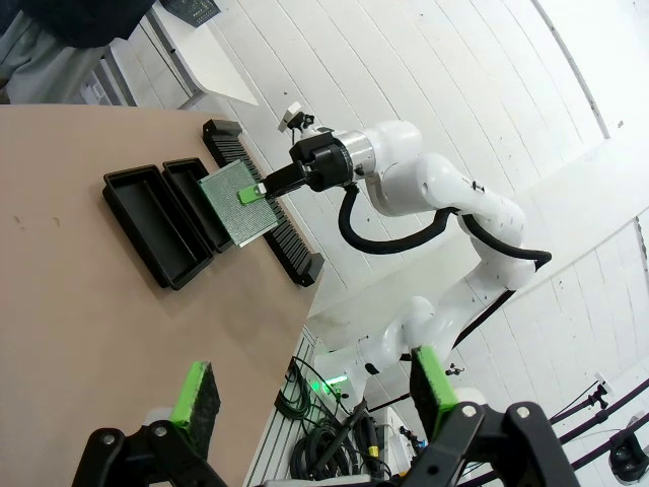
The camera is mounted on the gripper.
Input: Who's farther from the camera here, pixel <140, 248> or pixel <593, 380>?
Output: pixel <593, 380>
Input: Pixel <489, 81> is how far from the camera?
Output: 171 centimetres
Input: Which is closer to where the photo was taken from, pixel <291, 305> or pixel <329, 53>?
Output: pixel <291, 305>
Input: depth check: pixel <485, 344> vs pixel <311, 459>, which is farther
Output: pixel <485, 344>
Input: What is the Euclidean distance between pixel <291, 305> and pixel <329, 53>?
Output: 158 centimetres
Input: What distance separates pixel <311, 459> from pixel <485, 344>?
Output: 168 centimetres
